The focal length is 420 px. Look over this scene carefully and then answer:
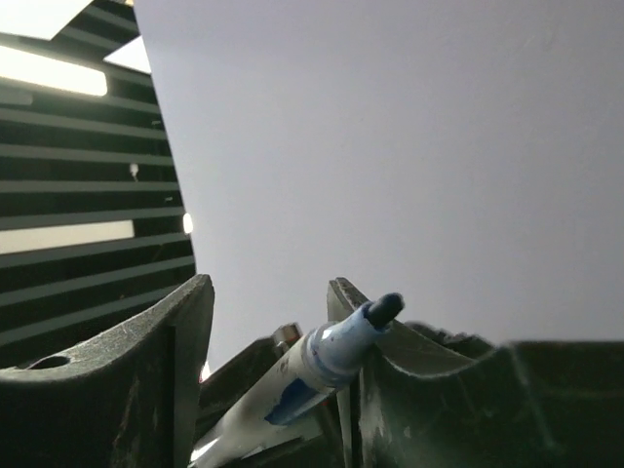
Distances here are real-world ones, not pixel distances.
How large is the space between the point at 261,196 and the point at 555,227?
483mm

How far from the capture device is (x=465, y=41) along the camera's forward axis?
59.8 centimetres

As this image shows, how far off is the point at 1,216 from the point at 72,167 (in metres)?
0.412

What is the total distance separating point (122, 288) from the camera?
86.66 inches

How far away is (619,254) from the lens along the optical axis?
567 millimetres

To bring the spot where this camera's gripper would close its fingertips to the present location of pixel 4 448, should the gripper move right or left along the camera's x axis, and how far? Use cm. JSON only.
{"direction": "left", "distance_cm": 1.9}

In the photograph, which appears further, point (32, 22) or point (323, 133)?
point (32, 22)

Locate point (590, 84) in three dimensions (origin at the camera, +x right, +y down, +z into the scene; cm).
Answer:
(34.7, -18.7, 54.4)

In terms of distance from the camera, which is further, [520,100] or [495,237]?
[495,237]

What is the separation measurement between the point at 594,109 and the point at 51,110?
2.159 meters

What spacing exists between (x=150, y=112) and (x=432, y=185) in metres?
2.207

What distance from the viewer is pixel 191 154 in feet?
2.868

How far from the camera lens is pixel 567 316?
23.95 inches

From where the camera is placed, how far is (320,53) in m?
0.700

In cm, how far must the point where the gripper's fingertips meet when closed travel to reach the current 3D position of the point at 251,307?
74.6

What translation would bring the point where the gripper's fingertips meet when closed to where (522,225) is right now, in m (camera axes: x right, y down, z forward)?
(0.309, -0.030, 0.463)

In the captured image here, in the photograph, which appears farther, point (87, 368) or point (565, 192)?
point (565, 192)

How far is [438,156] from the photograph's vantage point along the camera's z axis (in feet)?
2.119

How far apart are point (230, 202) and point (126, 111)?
1798mm

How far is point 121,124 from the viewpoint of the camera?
7.432 feet

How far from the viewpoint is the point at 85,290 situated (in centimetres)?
202.9

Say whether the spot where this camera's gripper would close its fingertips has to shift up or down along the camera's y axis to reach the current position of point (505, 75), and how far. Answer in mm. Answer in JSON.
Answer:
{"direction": "up", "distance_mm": 233}

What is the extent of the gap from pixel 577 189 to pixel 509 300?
18.0 cm

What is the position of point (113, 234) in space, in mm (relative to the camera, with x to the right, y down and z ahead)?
(-1056, 2, 2183)

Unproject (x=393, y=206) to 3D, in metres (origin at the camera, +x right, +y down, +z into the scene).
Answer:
(0.130, -0.045, 0.692)

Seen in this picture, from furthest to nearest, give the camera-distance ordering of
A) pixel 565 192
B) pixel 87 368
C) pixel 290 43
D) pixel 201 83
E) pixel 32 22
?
1. pixel 32 22
2. pixel 201 83
3. pixel 290 43
4. pixel 565 192
5. pixel 87 368

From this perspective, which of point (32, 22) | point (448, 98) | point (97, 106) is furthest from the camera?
point (97, 106)
